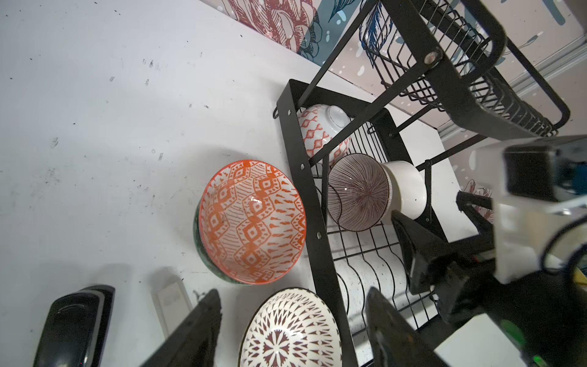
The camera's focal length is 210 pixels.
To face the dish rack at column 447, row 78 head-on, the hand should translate twelve centimetres right and eight centimetres up.
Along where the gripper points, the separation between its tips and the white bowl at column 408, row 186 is twenty-three centimetres.
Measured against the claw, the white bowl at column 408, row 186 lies right.
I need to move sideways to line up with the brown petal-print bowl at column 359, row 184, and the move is twelve centimetres right.
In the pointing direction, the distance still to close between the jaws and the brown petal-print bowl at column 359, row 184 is twenty-five centimetres.
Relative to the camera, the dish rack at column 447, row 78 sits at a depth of sixteen centimetres.
